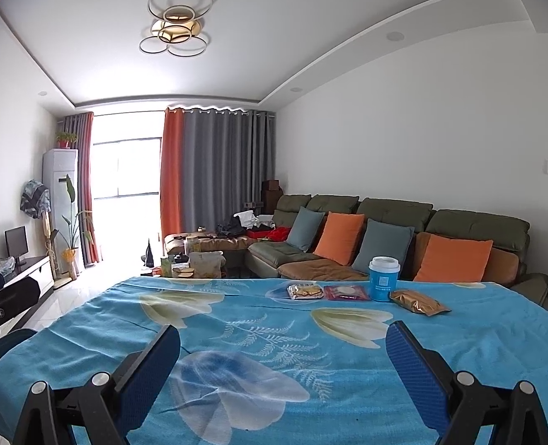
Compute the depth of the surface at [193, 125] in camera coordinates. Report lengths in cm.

363.0

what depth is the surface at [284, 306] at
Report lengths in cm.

41.1

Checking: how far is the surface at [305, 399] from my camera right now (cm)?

19.6

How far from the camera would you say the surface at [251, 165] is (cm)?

407.5

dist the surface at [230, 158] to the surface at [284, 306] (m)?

3.779

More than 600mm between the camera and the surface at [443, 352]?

nope

